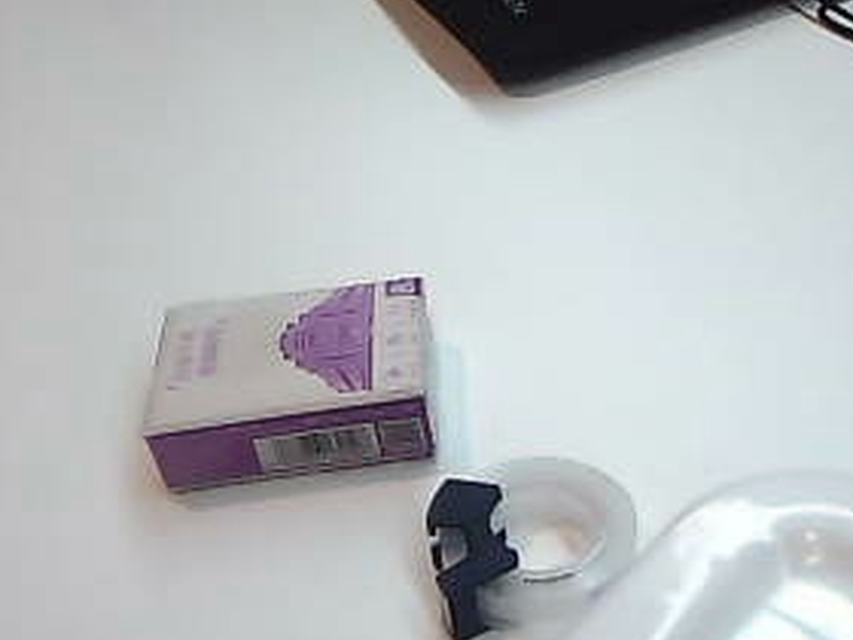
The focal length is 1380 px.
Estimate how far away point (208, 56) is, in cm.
57.4
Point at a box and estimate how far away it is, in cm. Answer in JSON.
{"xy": [303, 379], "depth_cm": 36.5}
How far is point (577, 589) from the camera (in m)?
0.326
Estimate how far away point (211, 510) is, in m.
0.369
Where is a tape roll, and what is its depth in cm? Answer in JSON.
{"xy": [568, 516], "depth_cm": 34.3}
